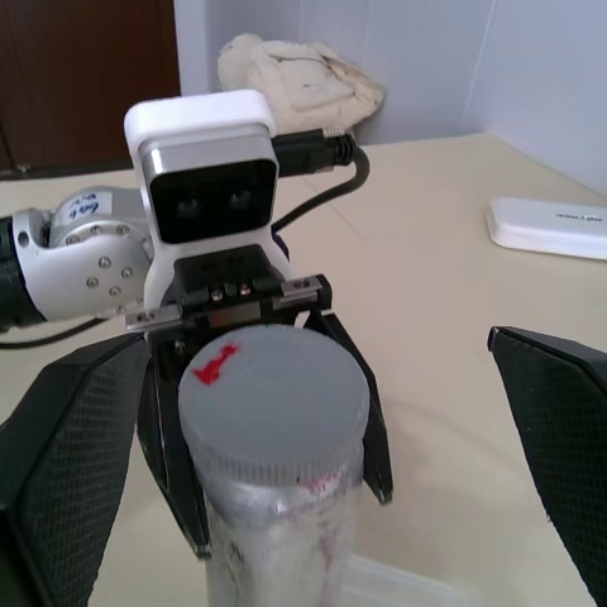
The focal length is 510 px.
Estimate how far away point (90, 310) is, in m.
0.260
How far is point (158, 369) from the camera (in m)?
0.176
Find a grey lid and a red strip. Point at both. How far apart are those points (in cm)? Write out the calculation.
Grey lid: pixel (272, 395), depth: about 12.4 cm
Red strip: pixel (208, 376), depth: about 12.8 cm
Gap in the image plane: about 1.7 cm
Depth gap = 12.8 - 12.4 = 0.4 cm
Total distance = sqrt(gap in the image plane^2 + depth gap^2) = sqrt(1.7^2 + 0.4^2) = 1.7 cm
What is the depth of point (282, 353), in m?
0.136
